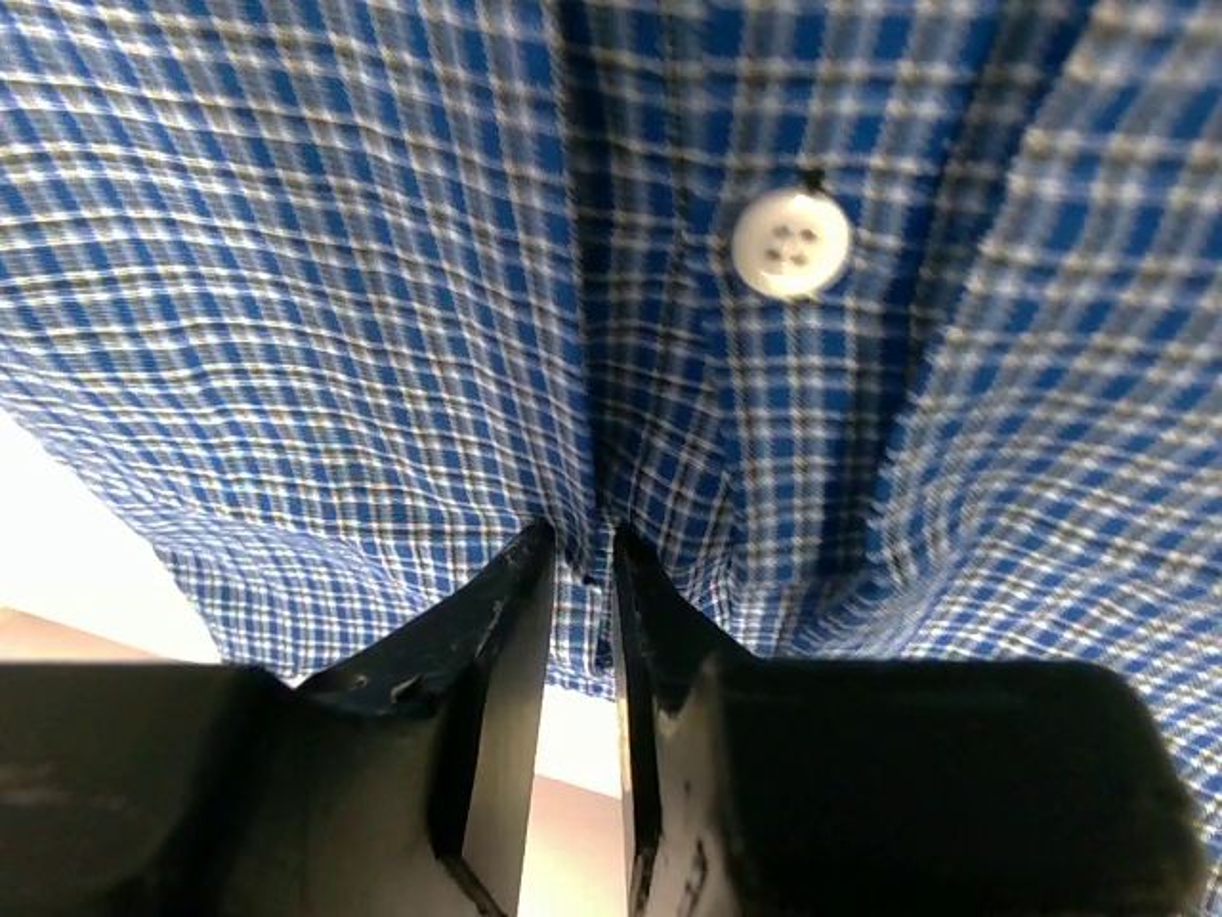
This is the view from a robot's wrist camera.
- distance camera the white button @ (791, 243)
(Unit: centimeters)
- The camera is 8.6 cm from the white button @ (791, 243).
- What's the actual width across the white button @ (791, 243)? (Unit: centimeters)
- Just about 1.3 cm.
